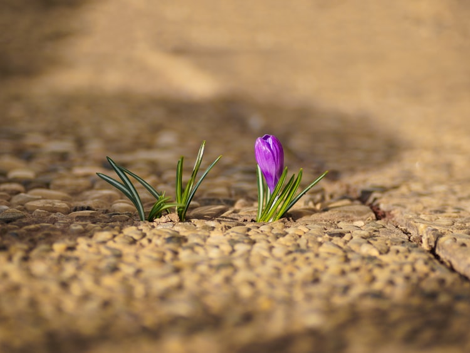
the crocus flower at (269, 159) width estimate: 1.6 cm
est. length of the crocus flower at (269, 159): 3.4 cm
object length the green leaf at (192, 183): 4.9 cm
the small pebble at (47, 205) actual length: 2.9 cm
